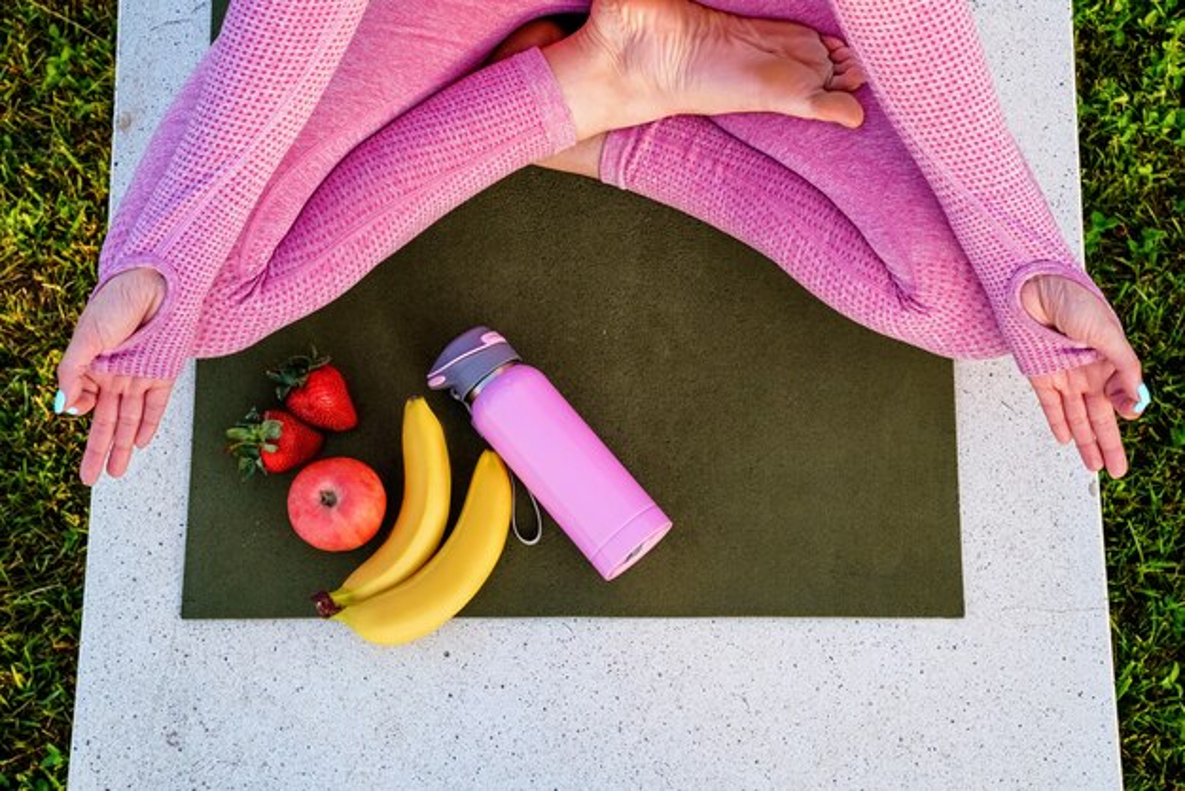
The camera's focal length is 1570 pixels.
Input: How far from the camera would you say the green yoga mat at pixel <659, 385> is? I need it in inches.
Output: That's 49.8 in.
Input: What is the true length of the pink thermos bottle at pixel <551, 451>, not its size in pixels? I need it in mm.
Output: Roughly 219 mm at its longest.
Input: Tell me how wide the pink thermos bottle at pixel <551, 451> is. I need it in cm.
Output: The pink thermos bottle at pixel <551, 451>: about 6.7 cm.
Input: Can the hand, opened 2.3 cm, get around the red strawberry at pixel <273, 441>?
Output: No.
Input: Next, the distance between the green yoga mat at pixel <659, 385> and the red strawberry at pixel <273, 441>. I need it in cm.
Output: ~30.8 cm
